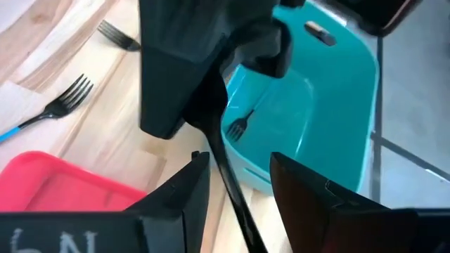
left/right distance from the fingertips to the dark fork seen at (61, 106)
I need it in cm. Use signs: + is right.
-22
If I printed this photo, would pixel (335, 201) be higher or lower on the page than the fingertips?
lower
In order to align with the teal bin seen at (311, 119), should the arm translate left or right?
right
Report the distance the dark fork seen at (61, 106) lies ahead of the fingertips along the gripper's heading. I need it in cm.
18
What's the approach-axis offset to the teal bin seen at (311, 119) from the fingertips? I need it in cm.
30
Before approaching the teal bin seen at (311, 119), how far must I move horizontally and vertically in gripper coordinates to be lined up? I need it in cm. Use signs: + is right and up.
[15, -8]
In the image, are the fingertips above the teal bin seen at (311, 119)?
no
